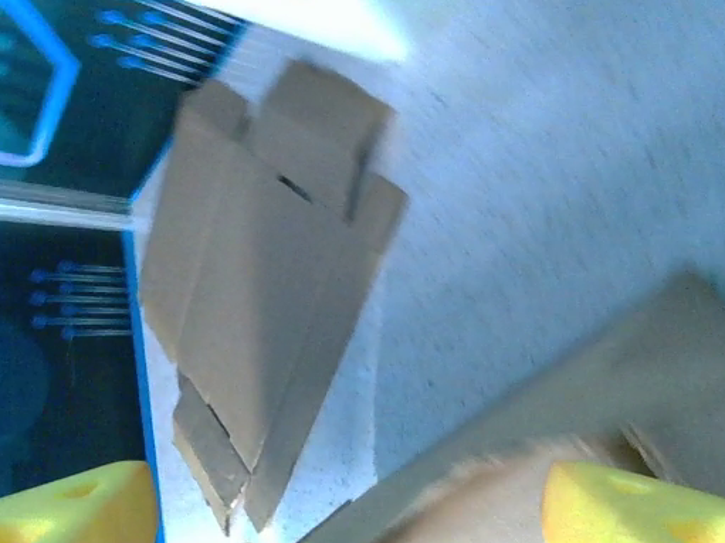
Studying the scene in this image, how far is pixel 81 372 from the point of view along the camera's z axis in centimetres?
79.7

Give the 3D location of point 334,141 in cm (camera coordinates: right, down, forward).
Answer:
(-2.3, -10.5, 44.9)

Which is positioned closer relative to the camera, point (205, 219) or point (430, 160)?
point (430, 160)

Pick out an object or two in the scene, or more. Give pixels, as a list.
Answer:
- blurred box (565, 406)

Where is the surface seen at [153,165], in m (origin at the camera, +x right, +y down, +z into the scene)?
(-0.326, -0.166, 0.856)

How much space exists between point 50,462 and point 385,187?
2.021 feet

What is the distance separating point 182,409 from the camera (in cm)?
65.3

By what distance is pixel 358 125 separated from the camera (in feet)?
1.436

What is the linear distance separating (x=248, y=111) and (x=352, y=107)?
0.195 m

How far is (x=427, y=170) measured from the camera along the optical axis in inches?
15.83

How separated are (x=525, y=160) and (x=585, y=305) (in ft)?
0.312

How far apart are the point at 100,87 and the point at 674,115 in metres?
0.657

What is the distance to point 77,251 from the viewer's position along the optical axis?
873 mm

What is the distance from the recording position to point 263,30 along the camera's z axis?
0.596 m

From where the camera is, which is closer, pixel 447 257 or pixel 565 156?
pixel 565 156

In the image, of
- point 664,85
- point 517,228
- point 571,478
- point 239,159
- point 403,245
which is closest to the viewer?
point 571,478

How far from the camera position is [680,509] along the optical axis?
72 mm

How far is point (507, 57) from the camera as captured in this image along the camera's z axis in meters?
0.357
